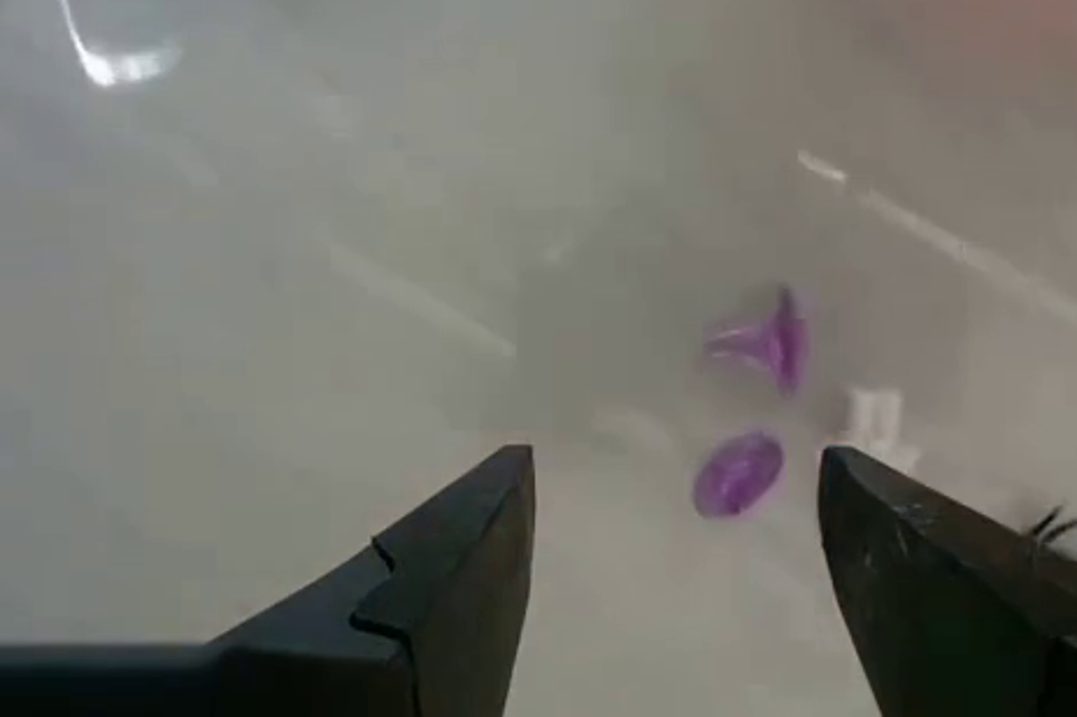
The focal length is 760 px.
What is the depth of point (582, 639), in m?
0.194
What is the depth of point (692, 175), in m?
0.169
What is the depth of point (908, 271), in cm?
16.8
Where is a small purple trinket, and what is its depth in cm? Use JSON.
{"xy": [745, 466], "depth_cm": 18.0}
